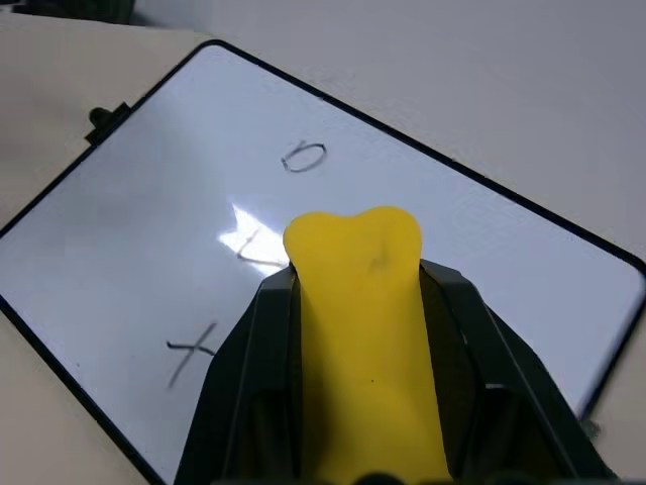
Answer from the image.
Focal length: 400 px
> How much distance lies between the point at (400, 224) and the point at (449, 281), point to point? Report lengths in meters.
0.022
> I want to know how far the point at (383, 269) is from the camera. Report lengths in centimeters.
9.3
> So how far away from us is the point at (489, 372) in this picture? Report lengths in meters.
0.061
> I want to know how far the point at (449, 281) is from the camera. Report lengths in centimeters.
8.1
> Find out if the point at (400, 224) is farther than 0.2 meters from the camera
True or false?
False
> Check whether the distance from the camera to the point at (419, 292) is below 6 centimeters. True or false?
False
